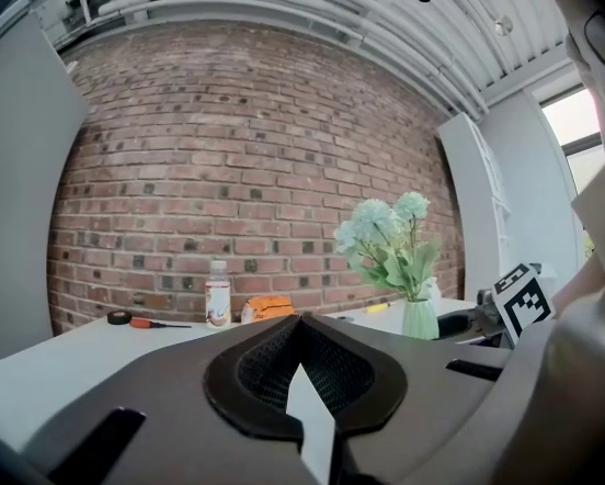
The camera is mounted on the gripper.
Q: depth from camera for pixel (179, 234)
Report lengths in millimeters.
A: 425
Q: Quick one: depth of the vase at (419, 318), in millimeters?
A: 194
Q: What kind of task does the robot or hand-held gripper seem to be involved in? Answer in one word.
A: Manipulation
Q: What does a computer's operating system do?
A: It manages the computer's hardware and lets other programs run on it.
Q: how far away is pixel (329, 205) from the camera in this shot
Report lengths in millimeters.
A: 603
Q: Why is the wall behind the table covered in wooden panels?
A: The wall behind the table isn't covered in wooden panels; it is made of reddish brick.
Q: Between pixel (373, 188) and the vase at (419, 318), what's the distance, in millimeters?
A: 623
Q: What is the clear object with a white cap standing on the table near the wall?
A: It is a bottle with a label on it.
